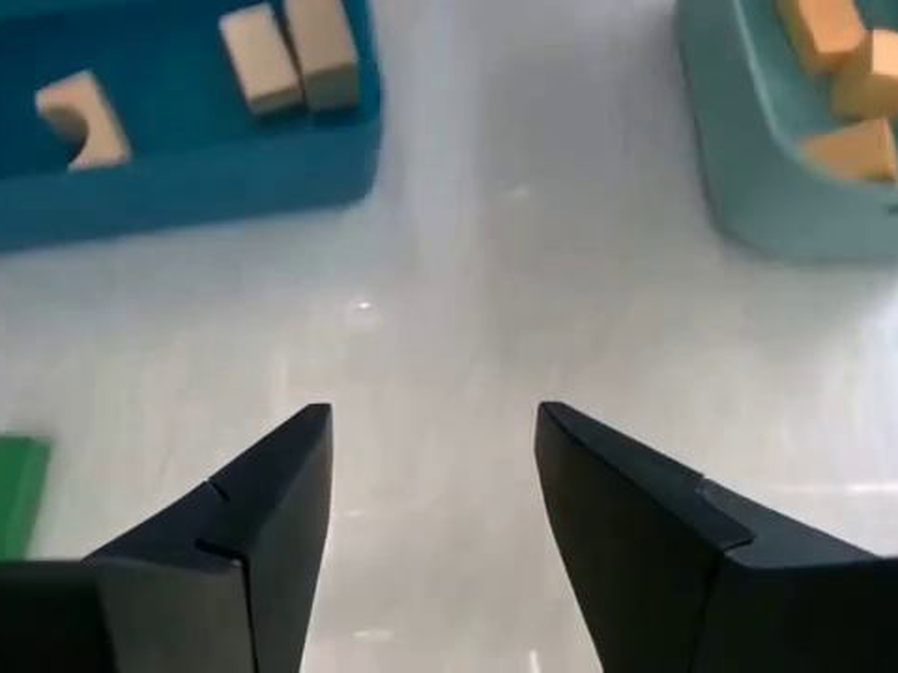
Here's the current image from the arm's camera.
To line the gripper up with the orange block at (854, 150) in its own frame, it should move 21.2 cm right and 3.5 cm up.
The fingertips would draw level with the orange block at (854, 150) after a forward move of 20.9 cm.
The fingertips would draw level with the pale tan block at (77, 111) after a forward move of 22.7 cm.
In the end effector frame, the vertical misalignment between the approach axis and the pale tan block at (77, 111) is 5.2 cm up.
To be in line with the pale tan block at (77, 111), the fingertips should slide 16.9 cm left.
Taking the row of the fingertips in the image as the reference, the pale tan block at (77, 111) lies above it.
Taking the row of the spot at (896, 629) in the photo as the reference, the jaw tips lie above it.
